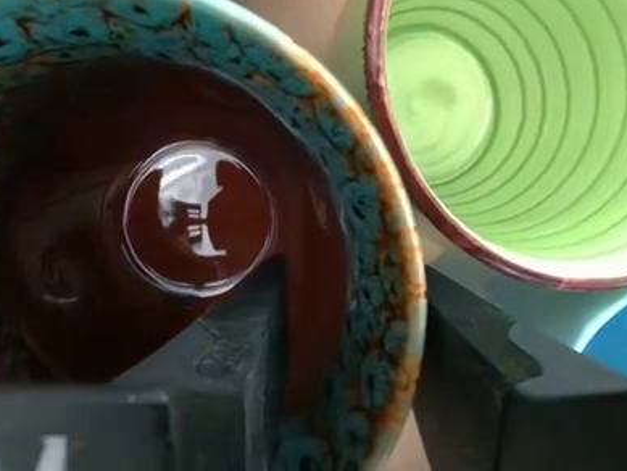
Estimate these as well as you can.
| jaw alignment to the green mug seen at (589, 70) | Right 3 inches, up 1 inch |
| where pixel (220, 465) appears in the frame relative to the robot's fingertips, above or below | Below |
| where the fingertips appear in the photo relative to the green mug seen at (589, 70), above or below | Below |
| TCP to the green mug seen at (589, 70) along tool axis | 2 inches |
